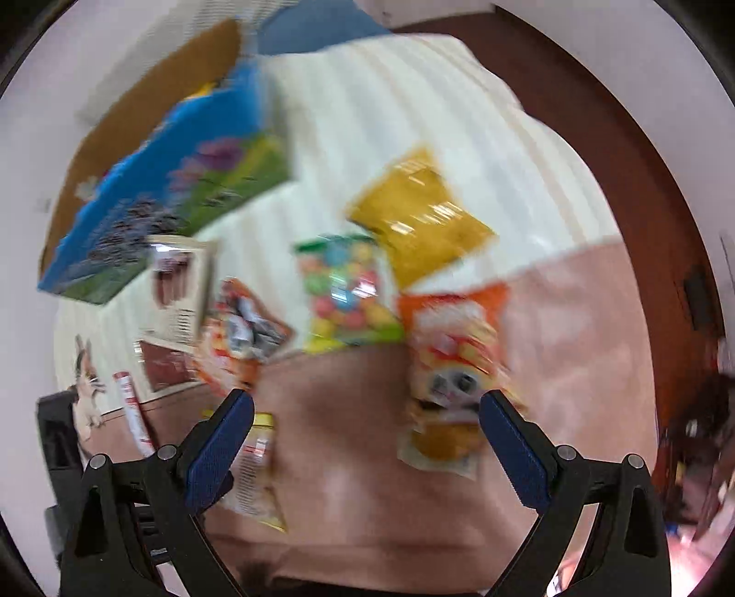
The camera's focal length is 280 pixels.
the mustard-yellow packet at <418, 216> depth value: 193 mm
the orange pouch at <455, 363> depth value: 178 mm
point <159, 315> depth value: 239 mm
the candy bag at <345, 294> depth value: 212 mm
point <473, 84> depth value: 195 mm
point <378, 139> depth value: 211 mm
